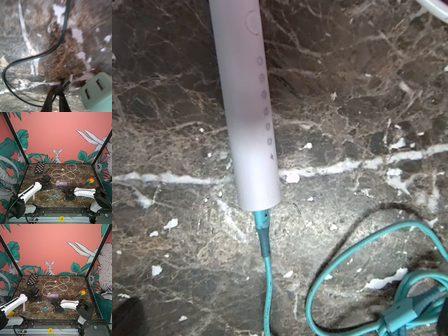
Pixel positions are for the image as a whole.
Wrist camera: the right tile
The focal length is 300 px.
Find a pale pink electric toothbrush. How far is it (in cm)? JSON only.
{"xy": [240, 68], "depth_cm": 14.5}
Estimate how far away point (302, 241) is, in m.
0.192
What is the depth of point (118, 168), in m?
0.169
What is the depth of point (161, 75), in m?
0.161
